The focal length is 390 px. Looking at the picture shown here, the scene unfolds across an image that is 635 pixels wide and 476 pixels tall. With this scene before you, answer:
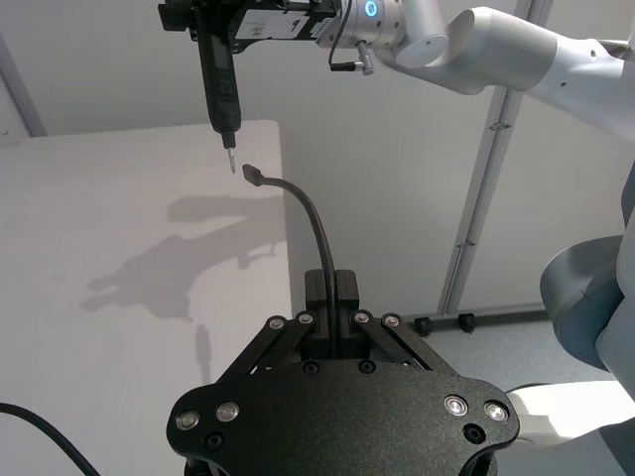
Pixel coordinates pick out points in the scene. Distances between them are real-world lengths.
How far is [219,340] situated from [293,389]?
0.897ft

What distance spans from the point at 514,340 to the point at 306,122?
0.875 meters

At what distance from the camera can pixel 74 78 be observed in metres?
0.731

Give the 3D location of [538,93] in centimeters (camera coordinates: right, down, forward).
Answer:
(24.2, -15.9, 42.2)

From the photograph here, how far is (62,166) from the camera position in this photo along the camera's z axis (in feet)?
2.168

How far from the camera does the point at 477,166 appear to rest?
0.851m

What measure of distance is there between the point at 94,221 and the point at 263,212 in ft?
0.764

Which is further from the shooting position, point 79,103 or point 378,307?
point 378,307

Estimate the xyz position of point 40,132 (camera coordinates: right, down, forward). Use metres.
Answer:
(-0.561, -0.218, 0.784)

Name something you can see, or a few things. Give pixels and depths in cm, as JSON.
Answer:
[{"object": "grey floor", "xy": [477, 346], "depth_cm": 111.5}, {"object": "slim white upright post", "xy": [481, 187], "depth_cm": 88.0}]

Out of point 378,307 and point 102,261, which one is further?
point 378,307

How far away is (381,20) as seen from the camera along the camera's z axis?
386 millimetres

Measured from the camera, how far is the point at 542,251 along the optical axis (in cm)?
99.9

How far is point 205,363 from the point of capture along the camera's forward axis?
1.142 feet

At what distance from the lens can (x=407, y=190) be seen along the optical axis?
87.6 cm

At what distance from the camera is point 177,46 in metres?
0.707

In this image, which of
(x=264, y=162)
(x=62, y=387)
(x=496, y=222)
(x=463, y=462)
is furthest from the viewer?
(x=496, y=222)

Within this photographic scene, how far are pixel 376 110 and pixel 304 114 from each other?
0.143 m
